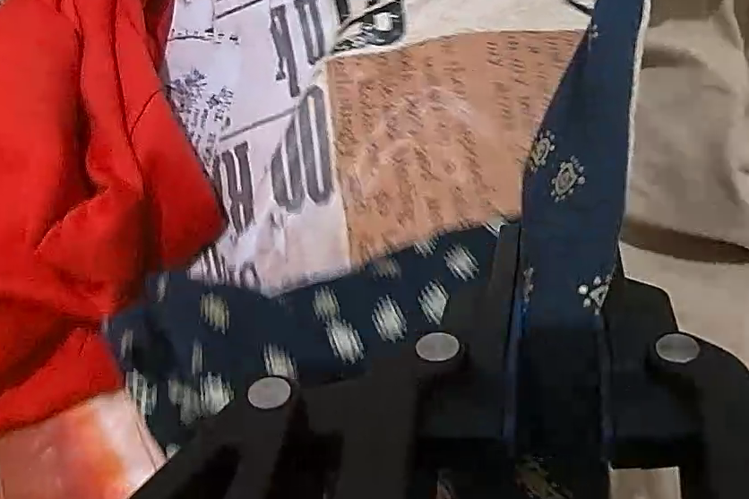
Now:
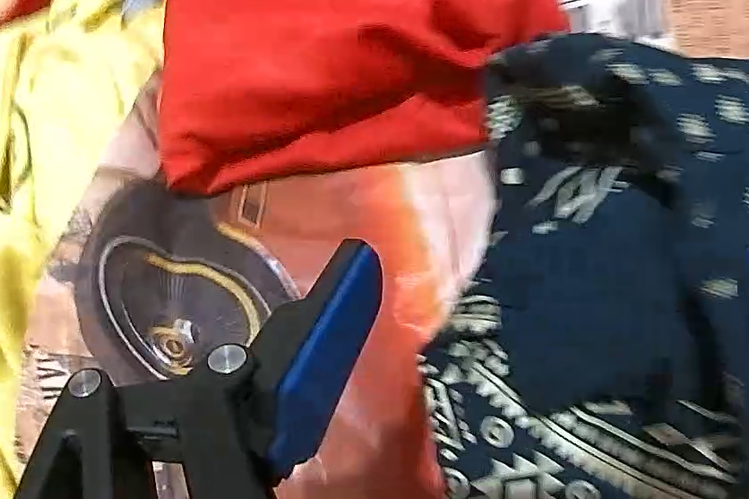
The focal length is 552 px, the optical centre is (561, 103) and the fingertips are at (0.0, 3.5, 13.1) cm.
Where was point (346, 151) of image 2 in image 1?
[39, 404]
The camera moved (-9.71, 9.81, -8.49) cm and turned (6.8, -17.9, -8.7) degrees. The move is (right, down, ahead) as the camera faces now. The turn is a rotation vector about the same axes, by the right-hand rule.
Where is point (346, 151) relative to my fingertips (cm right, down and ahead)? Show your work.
In image 1: (39, 404)
Lens distortion: too large to triangulate
Depth ≈ 27.4 cm
Right of the camera ≈ -11.3 cm
Down from the camera ≈ 2.6 cm
Offset = (right, down, depth) − fingertips = (-11.3, 2.6, 27.4) − (0.0, 3.5, 13.1) = (-11.3, -0.9, 14.3) cm
Between the fingers? no
